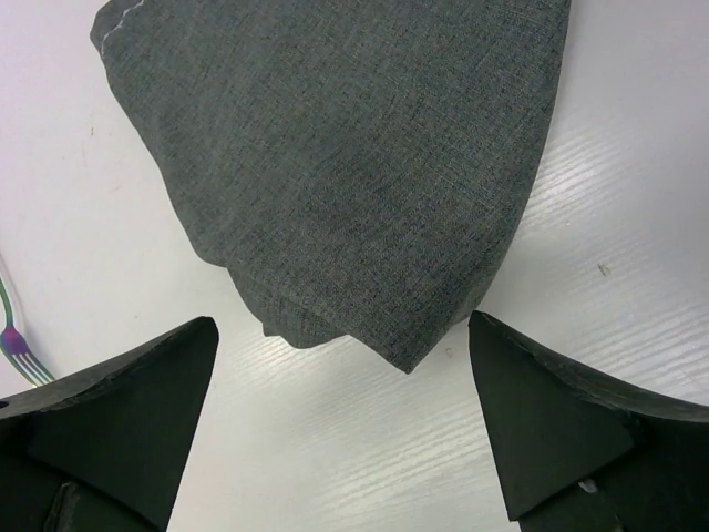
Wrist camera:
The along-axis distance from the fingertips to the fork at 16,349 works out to 10.6 centimeters.
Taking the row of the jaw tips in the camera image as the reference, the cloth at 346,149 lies above it.
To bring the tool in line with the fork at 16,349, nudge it left.
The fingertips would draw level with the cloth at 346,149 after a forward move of 13.4 centimeters.
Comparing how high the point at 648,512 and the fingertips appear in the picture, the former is lower.
